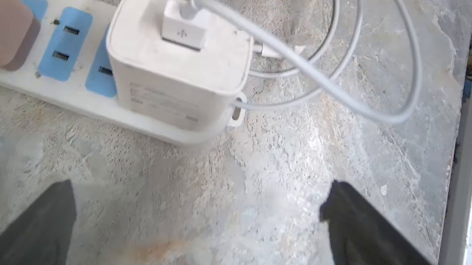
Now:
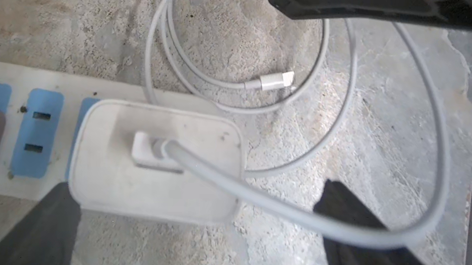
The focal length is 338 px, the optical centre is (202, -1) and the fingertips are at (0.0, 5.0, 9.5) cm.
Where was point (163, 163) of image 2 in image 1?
[185, 40]
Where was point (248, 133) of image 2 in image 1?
[254, 83]
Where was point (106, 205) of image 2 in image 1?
[134, 62]
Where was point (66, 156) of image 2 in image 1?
[89, 64]
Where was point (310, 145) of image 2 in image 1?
[309, 91]
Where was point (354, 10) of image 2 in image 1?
out of view
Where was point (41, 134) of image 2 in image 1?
[69, 45]
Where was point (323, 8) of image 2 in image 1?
out of view
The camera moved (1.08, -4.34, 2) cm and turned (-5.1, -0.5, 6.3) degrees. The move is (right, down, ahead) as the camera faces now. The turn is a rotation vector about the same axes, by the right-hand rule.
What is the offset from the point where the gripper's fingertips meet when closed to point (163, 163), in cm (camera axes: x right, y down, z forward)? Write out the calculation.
Same point in image 1: (185, 40)
Lens distortion: small
Without the rotation = (185, 40) rotated by (5.1, 0.5, -6.3) degrees = (191, 11)
Parallax in y = 11 − 163 = -152 px
Pixels from centre = 11 − (-1) = 12 px
Depth = (focal length × move down − pixels from centre × move ahead) / parallax = (338 × (-4.34) − 12 × 2) / (-152) = (-1466.92 − 24) / (-152) = -1490.92 / (-152) = 9.8 cm
Right of the camera ≈ -1.1 cm
Down from the camera ≈ 4.5 cm
From the fingertips = (right, down, depth) − fingertips = (-1.1, 4.5, 9.8) − (0.0, 5.0, 9.5) = (-1.1, -0.5, 0.3) cm
Would the fingertips close on that exact spot? maybe
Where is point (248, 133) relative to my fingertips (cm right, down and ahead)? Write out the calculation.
Same point in image 1: (254, 83)
Lens distortion: small
Without the rotation = (254, 83) rotated by (5.1, 0.5, -6.3) degrees = (263, 46)
Parallax in y = 46 − 133 = -87 px
Pixels from centre = 46 − (-1) = 47 px
Depth = (focal length × move down − pixels from centre × move ahead) / parallax = (338 × (-4.34) − 47 × 2) / (-87) = (-1466.92 − 94) / (-87) = -1560.92 / (-87) = 17.9 cm
Right of the camera ≈ 2.5 cm
Down from the camera ≈ 6.6 cm
From the fingertips = (right, down, depth) − fingertips = (2.5, 6.6, 17.9) − (0.0, 5.0, 9.5) = (2.5, 1.6, 8.4) cm
Would the fingertips close on that exact spot? no
